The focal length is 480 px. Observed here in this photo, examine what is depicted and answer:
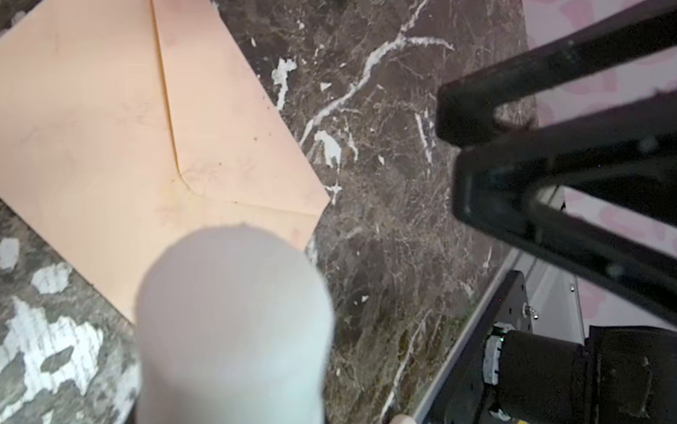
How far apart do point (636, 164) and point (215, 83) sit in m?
0.143

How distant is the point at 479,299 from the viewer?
1.501 ft

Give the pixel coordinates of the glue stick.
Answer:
(235, 381)

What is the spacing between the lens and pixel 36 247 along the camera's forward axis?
5.43 inches

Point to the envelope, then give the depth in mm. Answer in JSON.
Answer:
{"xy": [121, 129], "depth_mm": 155}

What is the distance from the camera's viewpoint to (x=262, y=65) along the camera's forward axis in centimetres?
22.3

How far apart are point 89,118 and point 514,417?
397 millimetres

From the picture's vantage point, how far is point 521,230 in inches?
4.47

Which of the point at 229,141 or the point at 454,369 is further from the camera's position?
the point at 454,369

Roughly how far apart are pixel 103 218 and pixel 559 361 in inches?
14.14

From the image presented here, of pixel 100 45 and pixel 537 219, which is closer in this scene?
pixel 537 219

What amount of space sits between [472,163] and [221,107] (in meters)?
0.119

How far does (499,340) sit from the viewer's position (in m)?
0.435

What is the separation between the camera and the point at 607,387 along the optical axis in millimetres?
380

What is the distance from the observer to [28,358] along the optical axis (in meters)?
0.139

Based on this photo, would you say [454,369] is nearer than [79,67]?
No

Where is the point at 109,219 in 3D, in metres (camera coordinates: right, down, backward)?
(-0.080, 0.003, -0.155)

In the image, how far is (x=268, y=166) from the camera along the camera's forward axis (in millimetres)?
221

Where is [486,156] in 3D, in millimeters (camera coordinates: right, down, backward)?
(29, -12, -108)
